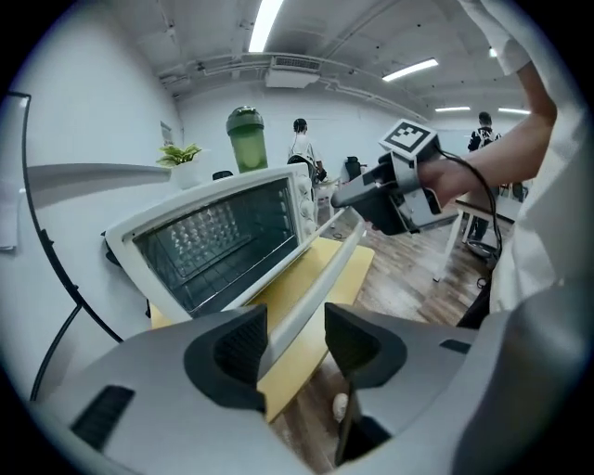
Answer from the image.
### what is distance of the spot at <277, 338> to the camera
approx. 0.090 m

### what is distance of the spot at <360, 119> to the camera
approx. 2.930 m

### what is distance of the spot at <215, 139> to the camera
approx. 2.241 m

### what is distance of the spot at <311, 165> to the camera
approx. 1.620 m

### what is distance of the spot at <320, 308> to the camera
approx. 0.272 m

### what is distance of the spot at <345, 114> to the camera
approx. 2.789 m

